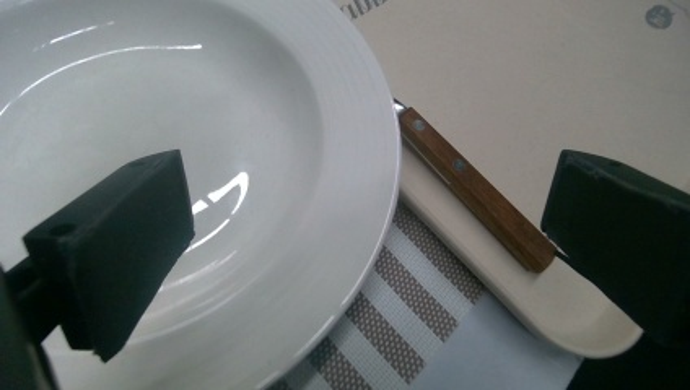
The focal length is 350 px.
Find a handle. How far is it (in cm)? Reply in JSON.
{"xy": [521, 238], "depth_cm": 16.0}
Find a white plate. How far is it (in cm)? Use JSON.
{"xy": [240, 82], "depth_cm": 17.2}
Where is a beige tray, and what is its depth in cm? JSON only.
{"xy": [536, 77], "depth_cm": 21.2}
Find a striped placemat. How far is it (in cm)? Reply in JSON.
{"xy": [415, 299], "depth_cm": 15.5}
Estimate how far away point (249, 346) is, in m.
0.110
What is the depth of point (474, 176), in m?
0.167
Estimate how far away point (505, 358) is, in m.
0.152
